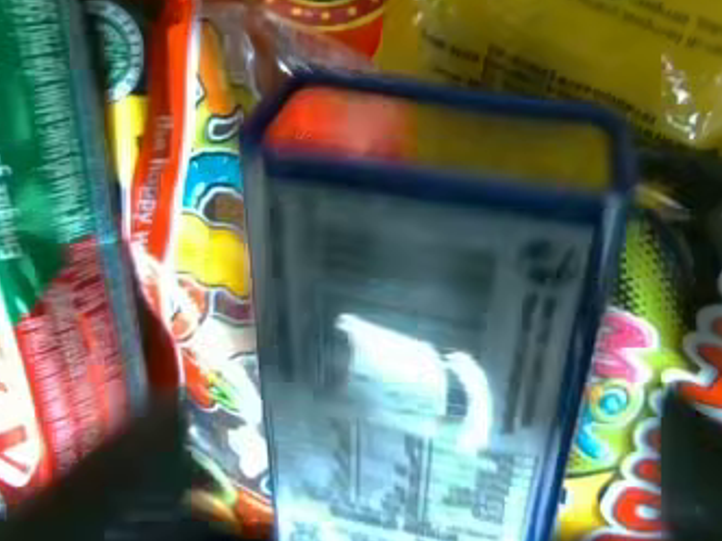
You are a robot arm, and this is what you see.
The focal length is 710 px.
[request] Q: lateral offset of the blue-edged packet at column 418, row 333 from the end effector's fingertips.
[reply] 0.1 cm to the right.
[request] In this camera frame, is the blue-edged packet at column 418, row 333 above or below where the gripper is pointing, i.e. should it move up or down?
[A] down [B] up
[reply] [B]
